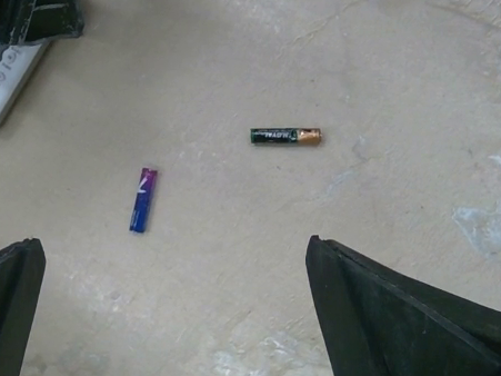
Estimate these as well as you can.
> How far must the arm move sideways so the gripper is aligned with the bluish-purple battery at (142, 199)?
Approximately 2.3 cm to the left.
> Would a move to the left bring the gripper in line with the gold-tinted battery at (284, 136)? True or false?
false
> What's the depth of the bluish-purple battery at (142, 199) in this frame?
Roughly 32.2 cm from the viewpoint.
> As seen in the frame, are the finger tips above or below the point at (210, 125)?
In the frame, the finger tips are below the point at (210, 125).
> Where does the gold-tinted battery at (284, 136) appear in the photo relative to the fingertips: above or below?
In the photo, the gold-tinted battery at (284, 136) is above the fingertips.
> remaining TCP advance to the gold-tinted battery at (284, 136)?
Still 13.0 cm.
